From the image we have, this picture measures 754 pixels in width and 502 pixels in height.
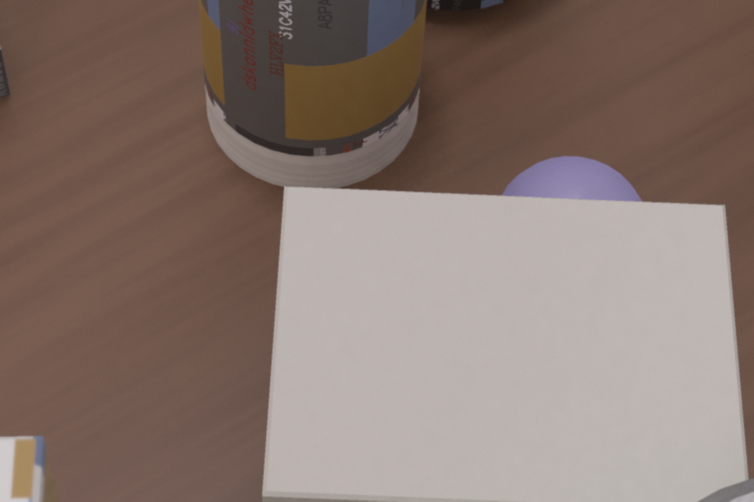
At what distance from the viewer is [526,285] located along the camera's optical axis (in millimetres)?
406

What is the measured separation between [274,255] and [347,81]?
53 mm

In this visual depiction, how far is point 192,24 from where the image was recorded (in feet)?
1.754

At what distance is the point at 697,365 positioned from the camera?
396 millimetres

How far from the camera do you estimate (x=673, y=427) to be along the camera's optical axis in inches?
15.26

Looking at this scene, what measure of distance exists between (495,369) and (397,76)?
0.111 m

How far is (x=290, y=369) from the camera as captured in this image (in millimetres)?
392

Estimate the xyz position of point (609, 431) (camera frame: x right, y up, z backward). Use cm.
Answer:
(4.7, -3.7, -38.7)

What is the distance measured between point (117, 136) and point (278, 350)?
137 mm

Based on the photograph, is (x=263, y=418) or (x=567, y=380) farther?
(x=263, y=418)

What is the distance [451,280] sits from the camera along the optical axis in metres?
0.406

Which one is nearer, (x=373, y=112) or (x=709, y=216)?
(x=709, y=216)

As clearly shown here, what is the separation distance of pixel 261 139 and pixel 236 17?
44 millimetres

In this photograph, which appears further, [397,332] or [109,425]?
[109,425]

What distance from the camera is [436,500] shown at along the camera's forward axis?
377 millimetres

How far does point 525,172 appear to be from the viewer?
470mm

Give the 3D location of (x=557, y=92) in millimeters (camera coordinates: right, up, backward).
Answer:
(50, 44, -525)

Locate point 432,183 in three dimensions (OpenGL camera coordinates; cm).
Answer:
(1.5, 1.8, -50.6)

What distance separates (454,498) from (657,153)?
16.8 cm

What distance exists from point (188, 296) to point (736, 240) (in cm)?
14.3

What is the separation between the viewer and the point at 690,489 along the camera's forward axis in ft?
1.247
